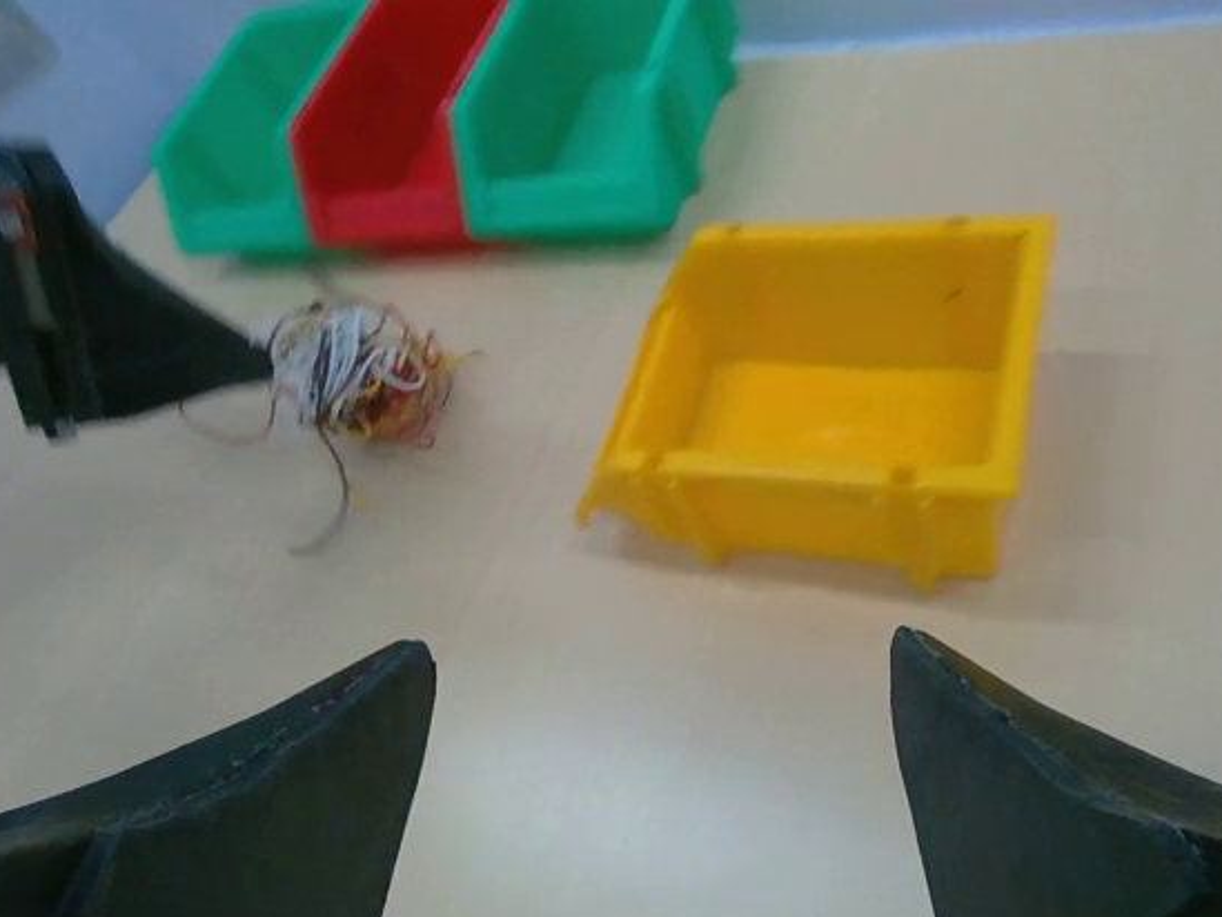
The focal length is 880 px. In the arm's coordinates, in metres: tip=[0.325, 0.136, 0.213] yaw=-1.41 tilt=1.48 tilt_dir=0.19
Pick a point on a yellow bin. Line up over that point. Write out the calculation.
Yellow bin: at (826, 399)
Where the gripper would land: (847, 894)
Gap right in the image ≈ 0.016 m (as if seen from straight overhead; perspective puts the point's pixel left of the landing spot)
Gap up in the image ≈ 0.208 m
Image right, in the arm's axes = (cos(yaw), sin(yaw)) = (cos(-1.41), sin(-1.41)) = (0.160, -0.987)
Image up, in the arm's axes = (-sin(yaw), cos(yaw)) = (0.987, 0.160)
Move = gap right × image right + gap up × image up = 0.016 × (0.160, -0.987) + 0.208 × (0.987, 0.160) = (0.208, 0.017) m
New position = tip + move = (0.325, 0.136) + (0.208, 0.017) = (0.533, 0.153) m
Length of the move = √(0.208² + 0.017²) = 0.209 m
Lined up to begin with (within 0.02 m)? 0.209 ≥ 0.02, so no
